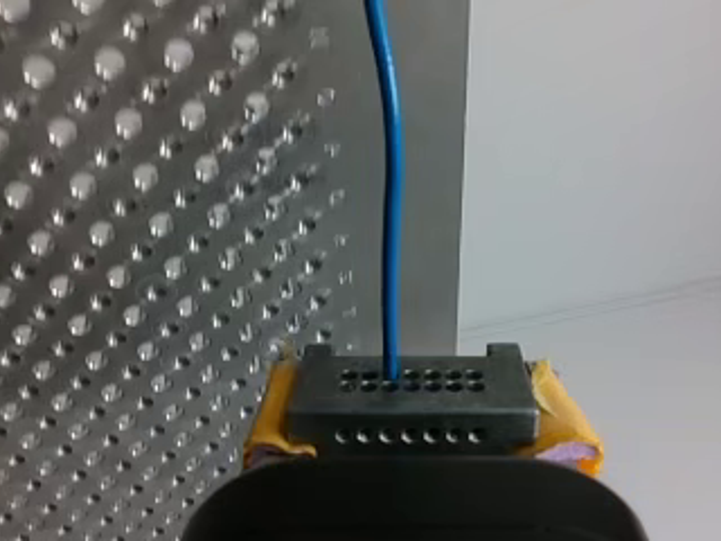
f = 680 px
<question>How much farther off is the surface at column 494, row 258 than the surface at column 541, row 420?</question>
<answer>100.8 centimeters</answer>
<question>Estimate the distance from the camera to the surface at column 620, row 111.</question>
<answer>99.4 centimeters</answer>
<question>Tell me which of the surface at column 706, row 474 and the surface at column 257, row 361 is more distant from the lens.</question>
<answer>the surface at column 706, row 474</answer>
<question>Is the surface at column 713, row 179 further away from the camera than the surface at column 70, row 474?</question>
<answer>yes</answer>
